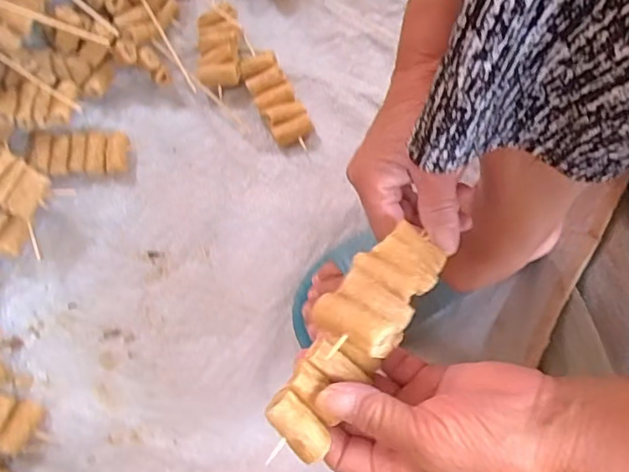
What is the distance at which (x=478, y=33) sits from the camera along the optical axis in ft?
0.673

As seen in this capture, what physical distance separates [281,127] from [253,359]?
0.692 ft

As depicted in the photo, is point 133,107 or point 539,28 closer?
point 539,28

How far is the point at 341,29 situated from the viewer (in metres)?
0.562

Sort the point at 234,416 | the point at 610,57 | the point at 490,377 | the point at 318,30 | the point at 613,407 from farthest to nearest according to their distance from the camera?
the point at 318,30, the point at 234,416, the point at 490,377, the point at 613,407, the point at 610,57

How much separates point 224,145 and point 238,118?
3.0cm

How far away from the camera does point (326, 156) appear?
518 millimetres

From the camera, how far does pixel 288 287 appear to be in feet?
1.549

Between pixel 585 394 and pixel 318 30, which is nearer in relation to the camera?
pixel 585 394

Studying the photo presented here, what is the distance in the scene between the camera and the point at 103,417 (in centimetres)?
42.7

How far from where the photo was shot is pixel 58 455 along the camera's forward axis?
413 mm

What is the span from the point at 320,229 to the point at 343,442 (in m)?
0.220

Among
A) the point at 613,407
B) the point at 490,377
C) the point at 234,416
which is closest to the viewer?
the point at 613,407

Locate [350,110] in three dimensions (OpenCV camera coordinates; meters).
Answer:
(0.035, -0.123, 0.536)

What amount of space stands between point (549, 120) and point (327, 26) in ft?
1.183

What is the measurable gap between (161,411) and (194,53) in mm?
346

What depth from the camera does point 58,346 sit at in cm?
44.8

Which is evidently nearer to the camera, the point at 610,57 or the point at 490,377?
the point at 610,57

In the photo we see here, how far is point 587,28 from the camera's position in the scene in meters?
0.200

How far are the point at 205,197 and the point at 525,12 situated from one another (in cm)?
35.2

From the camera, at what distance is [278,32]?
0.574 metres

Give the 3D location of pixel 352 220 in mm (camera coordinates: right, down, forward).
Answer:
(34, -14, 494)

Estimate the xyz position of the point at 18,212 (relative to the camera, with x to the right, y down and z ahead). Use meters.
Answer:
(-0.235, -0.018, 0.433)
